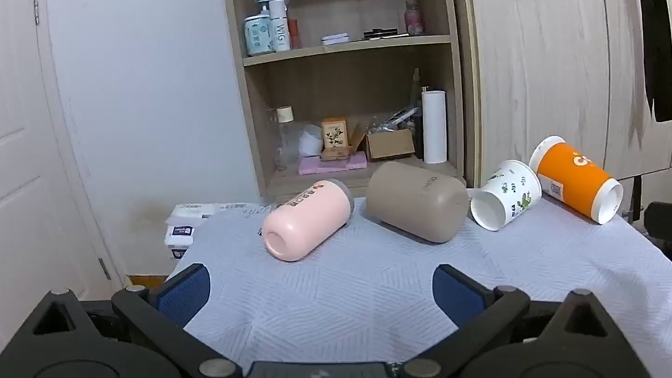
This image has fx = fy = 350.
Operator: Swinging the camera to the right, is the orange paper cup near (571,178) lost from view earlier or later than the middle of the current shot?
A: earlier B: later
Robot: B: later
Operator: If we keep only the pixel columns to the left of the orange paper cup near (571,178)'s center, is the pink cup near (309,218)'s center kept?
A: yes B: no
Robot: A: yes
